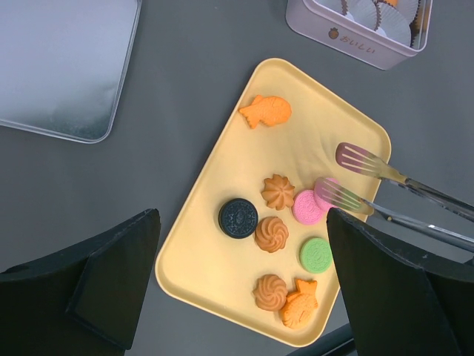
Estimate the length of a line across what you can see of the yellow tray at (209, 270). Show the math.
True span ≈ 30.6 cm
Edge pixels: (227, 319), (338, 97)
Span in the image = √((338 − 227)² + (319 − 97)²) = 248 px
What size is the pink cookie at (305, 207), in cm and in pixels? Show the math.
True span ≈ 4.3 cm
Edge pixels: (299, 193), (313, 224)
Span in the image = √((313 − 299)² + (224 − 193)²) = 34 px
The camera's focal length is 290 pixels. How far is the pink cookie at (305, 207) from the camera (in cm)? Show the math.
Depth = focal length × true span ÷ span in the image = 290 × 4.3 ÷ 34 = 36.7 cm
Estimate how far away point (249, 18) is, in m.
0.36
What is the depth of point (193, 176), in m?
0.33
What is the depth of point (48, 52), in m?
0.29
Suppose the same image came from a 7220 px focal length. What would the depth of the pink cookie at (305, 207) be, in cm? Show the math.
Depth = focal length × true span ÷ span in the image = 7220 × 4.3 ÷ 34 = 913.1 cm
